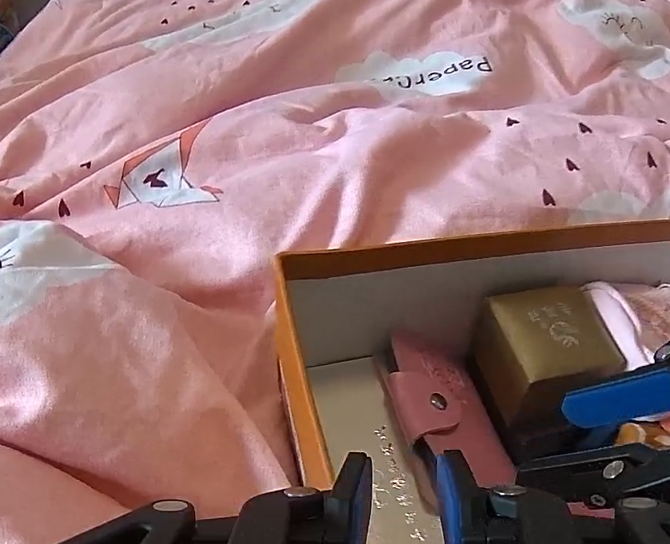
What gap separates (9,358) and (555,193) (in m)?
0.366

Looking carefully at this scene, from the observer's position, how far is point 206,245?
1.322 ft

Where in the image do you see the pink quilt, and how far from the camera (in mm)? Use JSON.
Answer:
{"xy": [326, 111], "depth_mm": 532}

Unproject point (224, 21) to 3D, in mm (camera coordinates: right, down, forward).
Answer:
(-138, -300, 664)

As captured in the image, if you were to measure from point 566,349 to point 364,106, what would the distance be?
1.130ft

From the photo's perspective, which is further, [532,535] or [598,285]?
[598,285]

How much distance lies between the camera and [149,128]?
513 mm

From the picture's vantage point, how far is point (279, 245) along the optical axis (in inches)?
15.27

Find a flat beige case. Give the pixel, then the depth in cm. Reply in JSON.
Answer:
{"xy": [374, 430], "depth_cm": 29.9}

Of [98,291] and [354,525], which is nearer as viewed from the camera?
[354,525]

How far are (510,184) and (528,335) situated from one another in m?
0.161

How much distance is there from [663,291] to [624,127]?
25.1 centimetres

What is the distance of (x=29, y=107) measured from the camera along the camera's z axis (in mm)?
546

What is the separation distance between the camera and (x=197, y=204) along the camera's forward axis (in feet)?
1.375

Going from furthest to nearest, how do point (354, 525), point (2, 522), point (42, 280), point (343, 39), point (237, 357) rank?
point (343, 39)
point (237, 357)
point (42, 280)
point (2, 522)
point (354, 525)

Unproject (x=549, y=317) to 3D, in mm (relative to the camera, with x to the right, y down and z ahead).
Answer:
(112, 23, 298)

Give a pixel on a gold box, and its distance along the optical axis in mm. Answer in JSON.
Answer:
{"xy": [544, 335], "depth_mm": 290}

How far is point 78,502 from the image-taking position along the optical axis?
9.18 inches

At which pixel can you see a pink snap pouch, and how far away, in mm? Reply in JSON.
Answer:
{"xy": [436, 403], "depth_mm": 293}

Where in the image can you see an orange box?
(301, 399)

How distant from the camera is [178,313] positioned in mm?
335

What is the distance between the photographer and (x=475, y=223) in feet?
1.297
